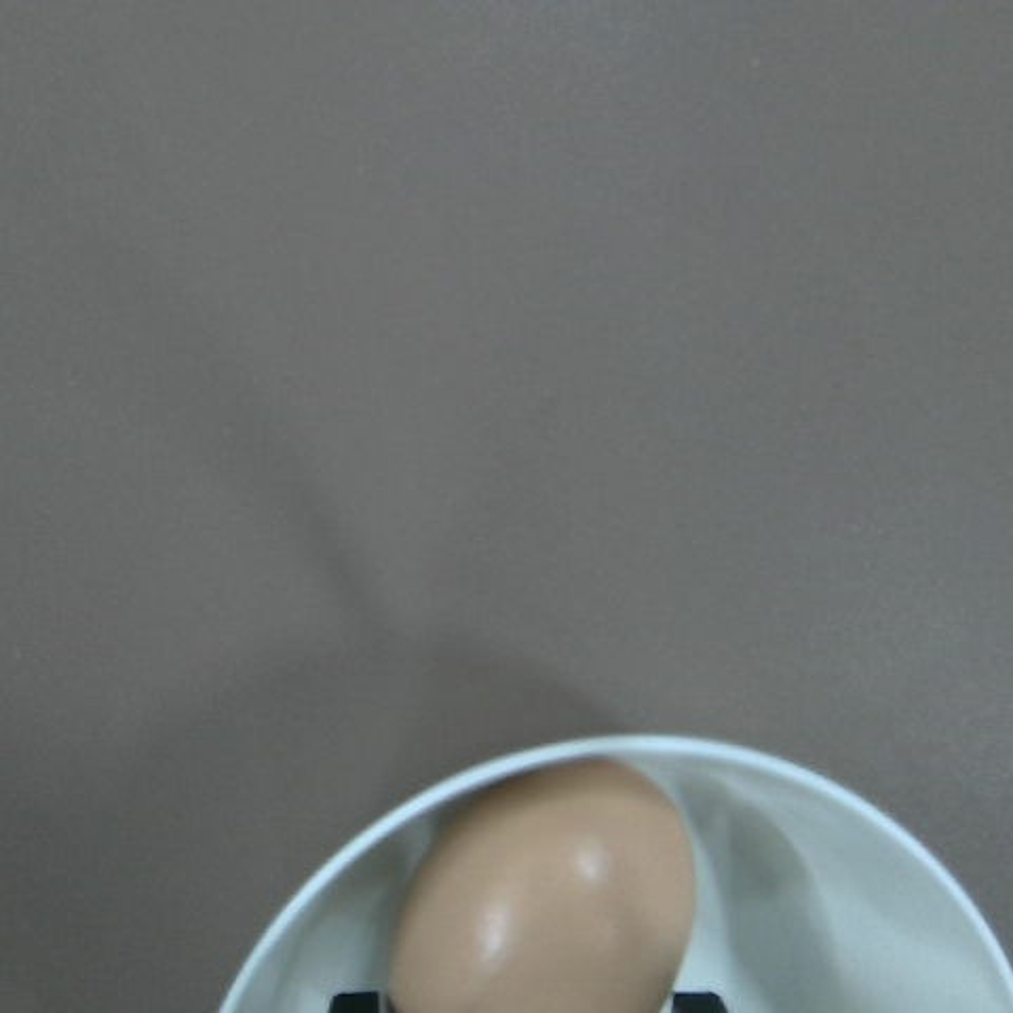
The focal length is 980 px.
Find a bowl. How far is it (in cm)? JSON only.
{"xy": [834, 847], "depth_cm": 17.1}
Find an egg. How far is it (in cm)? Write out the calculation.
Location: (545, 885)
Edges: (414, 886), (695, 886)
Span in the image = 695 - 414 = 281 px
Real span: about 4.5 cm
Depth = focal length * real span / span in the image = 980 * 4.5 / 281 = 15.7 cm
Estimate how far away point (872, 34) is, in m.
0.187
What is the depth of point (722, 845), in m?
0.175
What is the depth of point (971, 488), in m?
0.188
